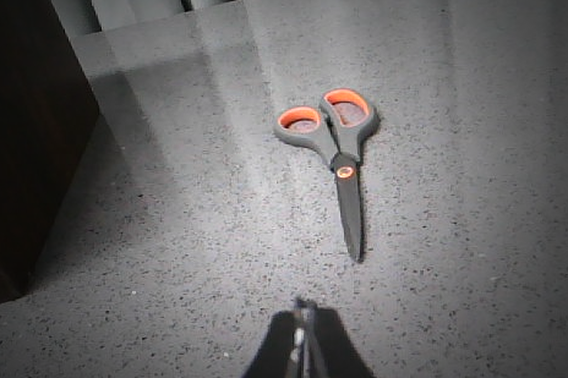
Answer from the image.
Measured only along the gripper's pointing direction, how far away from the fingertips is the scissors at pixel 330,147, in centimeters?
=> 31.3
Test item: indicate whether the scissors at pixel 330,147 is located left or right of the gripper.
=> right
